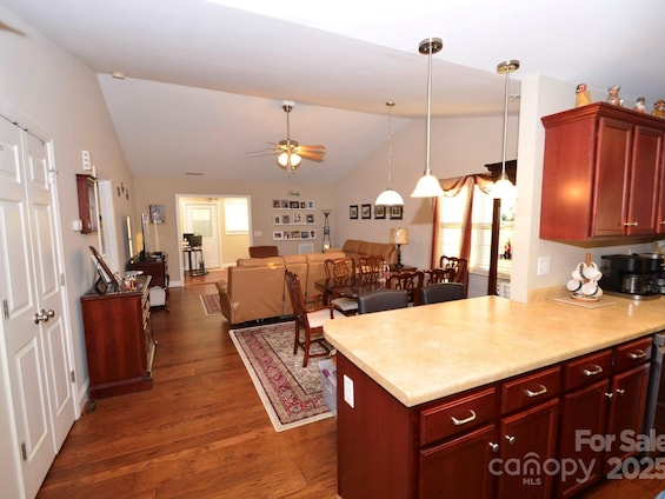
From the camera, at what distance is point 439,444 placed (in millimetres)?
1242

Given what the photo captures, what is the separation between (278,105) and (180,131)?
1.84 metres

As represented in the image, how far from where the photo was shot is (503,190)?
7.28ft

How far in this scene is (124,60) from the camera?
267cm

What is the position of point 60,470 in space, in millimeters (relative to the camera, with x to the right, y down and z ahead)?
(-1724, 1396, 1960)

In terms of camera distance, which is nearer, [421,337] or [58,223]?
[421,337]

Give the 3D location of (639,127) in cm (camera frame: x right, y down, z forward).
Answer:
(205, -82, 224)

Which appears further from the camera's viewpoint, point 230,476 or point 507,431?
point 230,476

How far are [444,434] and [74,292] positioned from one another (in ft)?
9.54

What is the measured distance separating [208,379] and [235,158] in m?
4.86

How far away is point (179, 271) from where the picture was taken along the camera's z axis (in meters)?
7.38

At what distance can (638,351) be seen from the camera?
1853 millimetres

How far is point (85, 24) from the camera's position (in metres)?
2.03

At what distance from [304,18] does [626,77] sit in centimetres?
225

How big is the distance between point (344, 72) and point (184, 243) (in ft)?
26.3

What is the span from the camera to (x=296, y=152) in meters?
4.58

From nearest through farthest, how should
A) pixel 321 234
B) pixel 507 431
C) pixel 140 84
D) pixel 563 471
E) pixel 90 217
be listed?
pixel 507 431
pixel 563 471
pixel 90 217
pixel 140 84
pixel 321 234

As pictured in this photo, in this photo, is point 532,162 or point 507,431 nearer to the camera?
point 507,431

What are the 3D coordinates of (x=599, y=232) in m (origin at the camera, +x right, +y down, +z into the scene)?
(1.74, -0.11, 2.17)

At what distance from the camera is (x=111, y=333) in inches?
107

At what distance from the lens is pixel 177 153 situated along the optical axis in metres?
6.16

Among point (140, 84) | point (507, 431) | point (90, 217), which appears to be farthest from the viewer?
point (140, 84)

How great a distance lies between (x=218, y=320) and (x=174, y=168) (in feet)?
12.5
